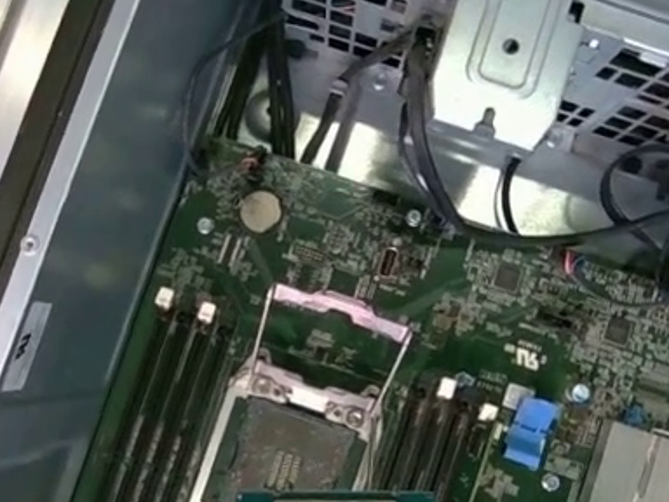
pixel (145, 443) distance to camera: 314 mm
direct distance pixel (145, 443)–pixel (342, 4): 219 mm
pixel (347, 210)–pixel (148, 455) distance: 151 mm
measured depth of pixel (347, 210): 340 mm
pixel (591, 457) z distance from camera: 325 mm
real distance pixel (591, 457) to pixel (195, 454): 186 mm
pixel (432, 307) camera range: 334 mm
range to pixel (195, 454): 316 mm
